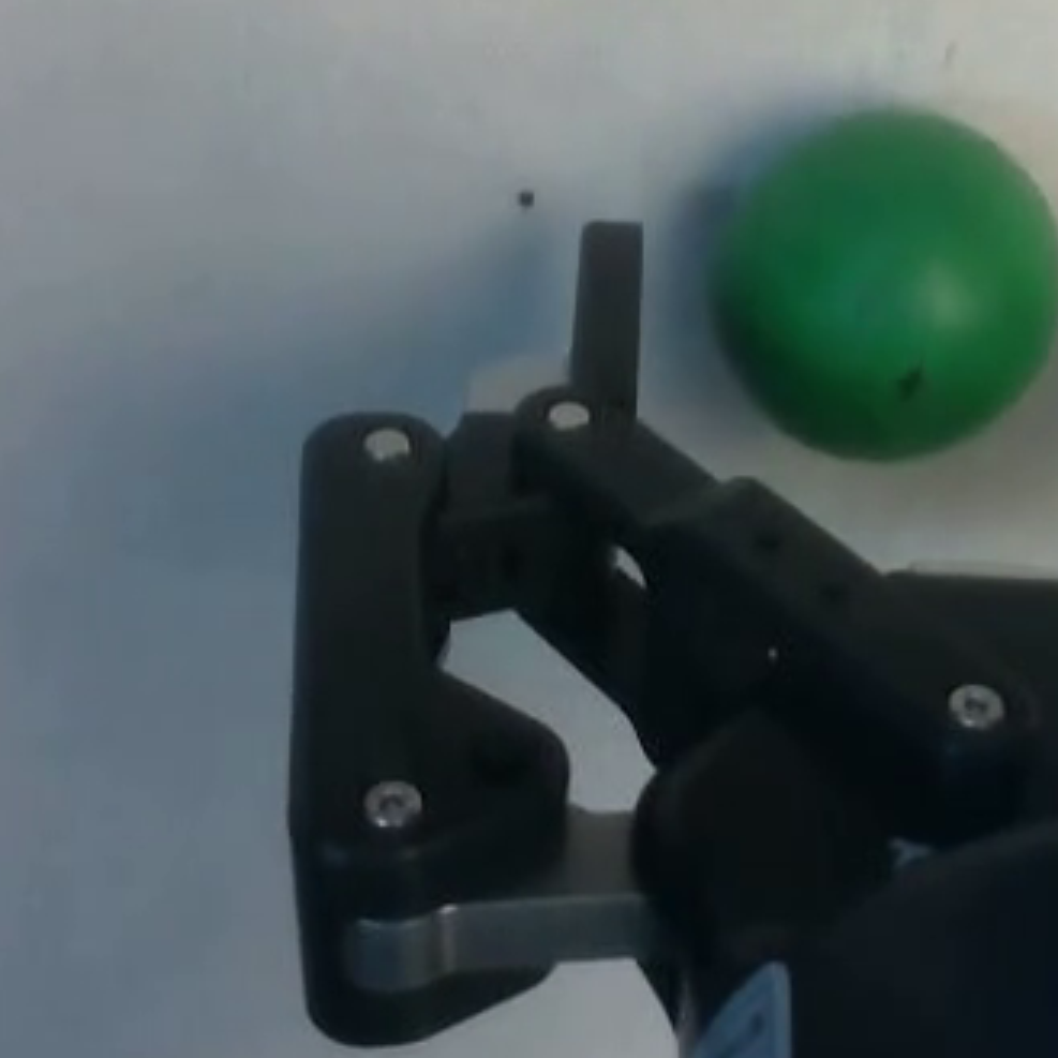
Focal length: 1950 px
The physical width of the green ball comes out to 4.2 cm.
